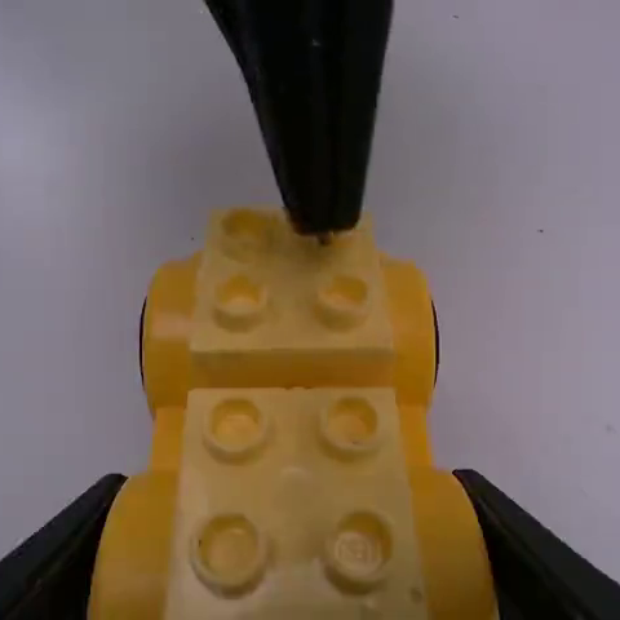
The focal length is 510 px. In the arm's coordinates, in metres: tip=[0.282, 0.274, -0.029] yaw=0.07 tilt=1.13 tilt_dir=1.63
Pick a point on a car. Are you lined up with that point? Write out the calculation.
Car: pixel (295, 499)
Where the gripper would land if lowered vertically: (297, 501)
Gap right in the image ~ -0.001 m
Gap up in the image ~ -0.009 m
Image right, in the arm's axes = (cos(yaw), sin(yaw)) = (cos(0.07), sin(0.07)) = (0.998, 0.070)
Image up, in the arm's axes = (-sin(yaw), cos(yaw)) = (-0.070, 0.998)
Move = gap right * image right + gap up * image up = -0.001 * (0.998, 0.070) + (-0.009) * (-0.070, 0.998) = (0.000, -0.009) m
Goal = tip + move = (0.282, 0.274) + (0.000, -0.009) = (0.282, 0.265) m
Length of the move = sqrt(0.000**2 + (-0.009)**2) = 0.009 m
Lined up (within 0.02 m)? 0.009 < 0.02, so yes
